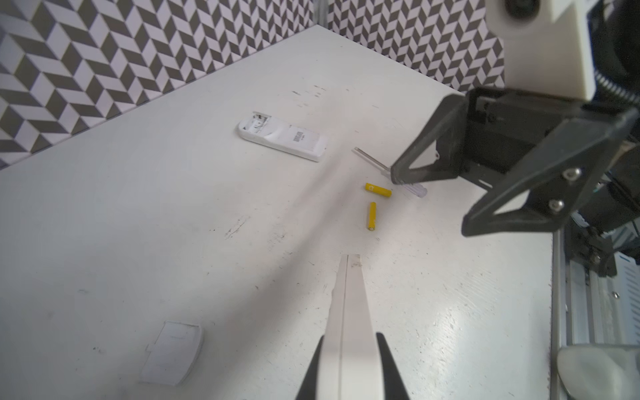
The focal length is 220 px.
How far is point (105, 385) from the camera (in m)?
0.200
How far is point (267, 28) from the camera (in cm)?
55.3
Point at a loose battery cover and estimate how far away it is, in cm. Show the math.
Location: (171, 353)
Edge pixels: (146, 348), (195, 359)
Span in pixels = √((195 - 146)² + (359 - 348)²) = 50 px
True span ≈ 4.9 cm
Distance = focal length · true span / span in pixels = 220 · 4.9 / 50 = 21.6 cm
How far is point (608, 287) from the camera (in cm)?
33.4
